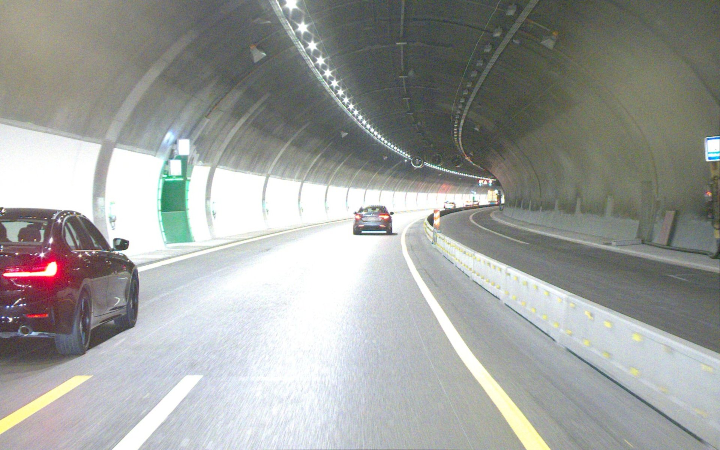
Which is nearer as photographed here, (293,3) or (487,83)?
(293,3)

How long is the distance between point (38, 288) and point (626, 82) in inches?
1318

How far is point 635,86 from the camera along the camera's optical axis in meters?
41.3

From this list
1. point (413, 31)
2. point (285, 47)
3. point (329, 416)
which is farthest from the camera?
point (413, 31)

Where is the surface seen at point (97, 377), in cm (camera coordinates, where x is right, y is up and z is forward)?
(-225, -135, 1109)

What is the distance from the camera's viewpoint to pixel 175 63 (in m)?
34.2

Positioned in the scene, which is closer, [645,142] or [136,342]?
[136,342]

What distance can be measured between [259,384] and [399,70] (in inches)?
2137

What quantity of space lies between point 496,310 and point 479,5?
24.9 metres

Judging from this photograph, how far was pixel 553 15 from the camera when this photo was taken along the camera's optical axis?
130ft

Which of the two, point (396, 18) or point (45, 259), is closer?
point (45, 259)

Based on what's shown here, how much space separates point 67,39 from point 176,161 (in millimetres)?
18816

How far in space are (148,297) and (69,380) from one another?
914 cm

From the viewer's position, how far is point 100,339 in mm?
14167

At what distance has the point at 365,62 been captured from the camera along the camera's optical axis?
58355 mm

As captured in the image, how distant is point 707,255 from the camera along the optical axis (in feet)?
115

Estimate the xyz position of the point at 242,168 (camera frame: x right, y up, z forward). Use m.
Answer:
(-5.29, 2.38, 59.09)

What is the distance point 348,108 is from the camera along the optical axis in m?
76.7

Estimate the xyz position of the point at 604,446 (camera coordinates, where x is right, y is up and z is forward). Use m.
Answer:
(1.56, -1.42, 8.12)

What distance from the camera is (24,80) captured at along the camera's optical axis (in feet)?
78.4

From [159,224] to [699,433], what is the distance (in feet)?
111

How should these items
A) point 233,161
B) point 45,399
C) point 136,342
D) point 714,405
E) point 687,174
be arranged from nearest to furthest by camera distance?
point 714,405, point 45,399, point 136,342, point 687,174, point 233,161

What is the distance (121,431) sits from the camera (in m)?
8.54
